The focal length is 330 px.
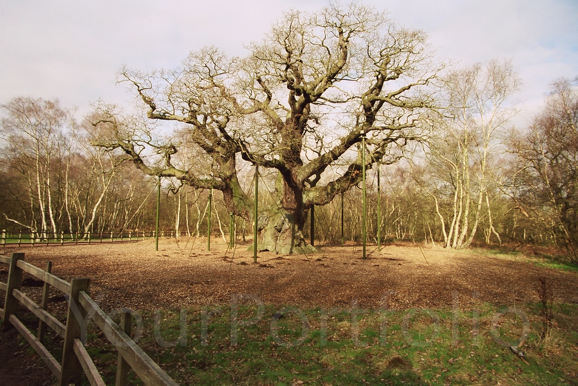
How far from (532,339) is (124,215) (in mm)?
37968

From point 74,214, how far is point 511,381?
107ft

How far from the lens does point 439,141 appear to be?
45.8 ft

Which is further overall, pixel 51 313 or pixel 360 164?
pixel 360 164

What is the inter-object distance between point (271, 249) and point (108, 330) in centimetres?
1358

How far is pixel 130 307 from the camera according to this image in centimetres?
606

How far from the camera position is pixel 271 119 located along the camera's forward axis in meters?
15.2

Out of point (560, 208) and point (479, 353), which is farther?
point (560, 208)

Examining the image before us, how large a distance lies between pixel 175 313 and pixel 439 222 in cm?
2570

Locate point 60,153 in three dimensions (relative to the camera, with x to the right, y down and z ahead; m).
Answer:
(-15.64, -2.67, 22.81)

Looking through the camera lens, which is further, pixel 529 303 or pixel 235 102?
pixel 235 102

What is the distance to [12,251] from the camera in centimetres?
1524

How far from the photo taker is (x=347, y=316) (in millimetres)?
6172

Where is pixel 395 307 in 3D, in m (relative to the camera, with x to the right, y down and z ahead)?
(2.15, 2.31, 6.71)

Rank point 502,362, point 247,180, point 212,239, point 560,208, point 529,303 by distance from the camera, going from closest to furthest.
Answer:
point 502,362, point 529,303, point 560,208, point 247,180, point 212,239

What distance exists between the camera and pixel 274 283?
8.62 metres

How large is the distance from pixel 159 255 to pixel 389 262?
9.64m

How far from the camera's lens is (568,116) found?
14758 millimetres

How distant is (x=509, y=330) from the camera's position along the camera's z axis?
578 centimetres

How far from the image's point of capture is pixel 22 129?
20.3 metres

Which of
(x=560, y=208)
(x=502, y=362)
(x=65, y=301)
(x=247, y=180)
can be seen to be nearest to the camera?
(x=502, y=362)

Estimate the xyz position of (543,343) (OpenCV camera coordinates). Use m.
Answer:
(4.04, 2.39, 5.27)

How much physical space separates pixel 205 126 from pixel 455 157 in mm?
15743
